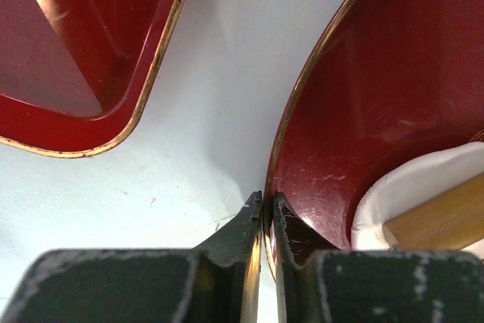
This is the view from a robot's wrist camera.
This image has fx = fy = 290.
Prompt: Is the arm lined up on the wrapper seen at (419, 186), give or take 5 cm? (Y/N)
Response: N

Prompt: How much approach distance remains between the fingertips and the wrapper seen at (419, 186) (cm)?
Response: 1.0

